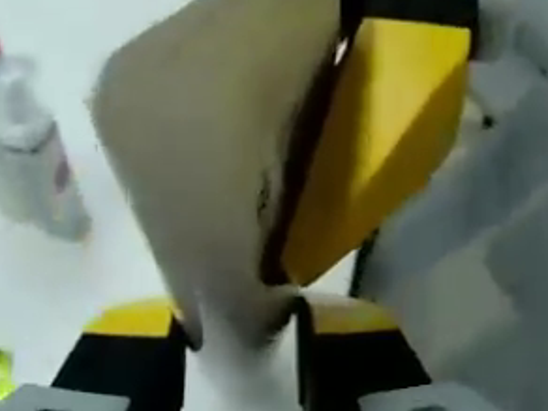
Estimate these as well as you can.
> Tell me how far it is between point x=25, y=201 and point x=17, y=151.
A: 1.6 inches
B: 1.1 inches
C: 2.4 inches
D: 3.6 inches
C: 2.4 inches
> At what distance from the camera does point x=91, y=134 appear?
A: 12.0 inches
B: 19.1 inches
A: 12.0 inches
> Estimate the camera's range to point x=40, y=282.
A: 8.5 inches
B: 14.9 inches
A: 8.5 inches
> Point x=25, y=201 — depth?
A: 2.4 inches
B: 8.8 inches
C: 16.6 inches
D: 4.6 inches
B: 8.8 inches
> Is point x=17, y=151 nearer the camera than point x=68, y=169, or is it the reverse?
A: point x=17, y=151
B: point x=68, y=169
A: point x=17, y=151
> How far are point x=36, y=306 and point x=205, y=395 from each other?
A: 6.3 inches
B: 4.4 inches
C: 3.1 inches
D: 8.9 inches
B: 4.4 inches
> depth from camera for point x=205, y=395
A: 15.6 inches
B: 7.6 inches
B: 7.6 inches
